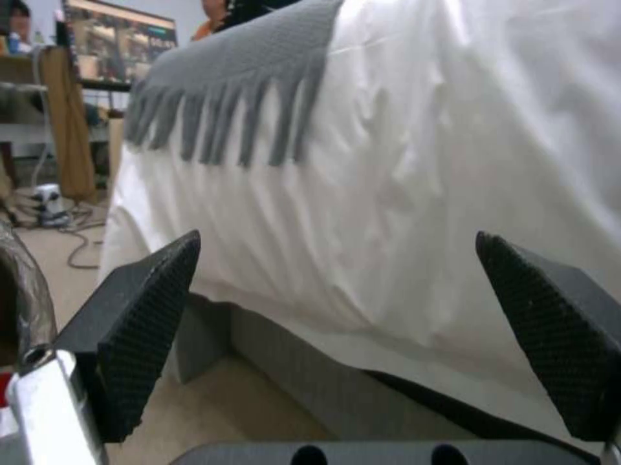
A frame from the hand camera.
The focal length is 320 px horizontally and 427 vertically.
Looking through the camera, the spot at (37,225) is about 161.8 cm away.
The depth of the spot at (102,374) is 6.9 cm.
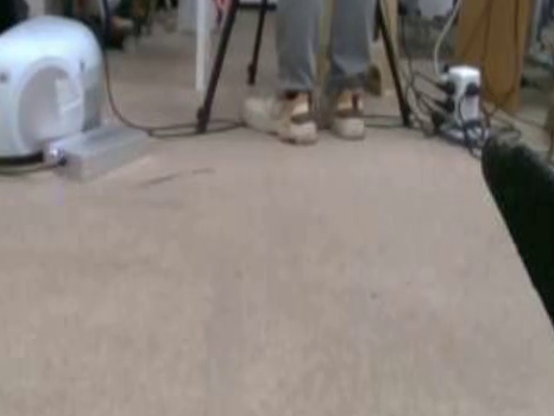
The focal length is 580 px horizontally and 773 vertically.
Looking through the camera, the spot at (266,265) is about 97.4 cm away.
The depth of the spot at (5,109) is 116.2 cm.
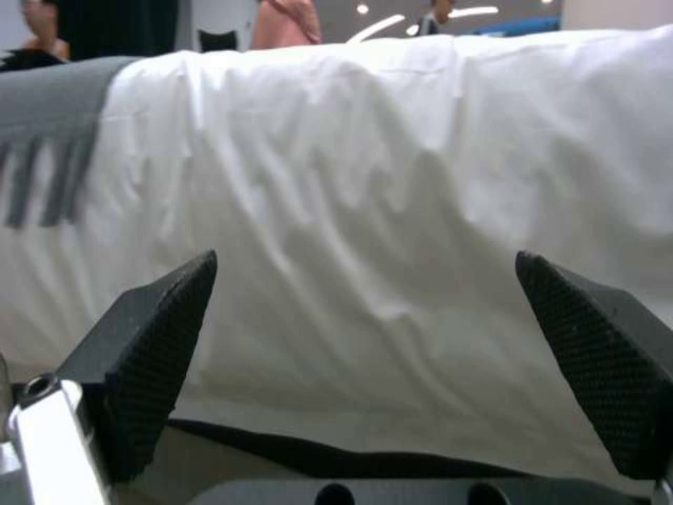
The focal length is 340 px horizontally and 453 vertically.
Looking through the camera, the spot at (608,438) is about 8.4 cm away.
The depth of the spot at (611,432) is 8.3 cm.
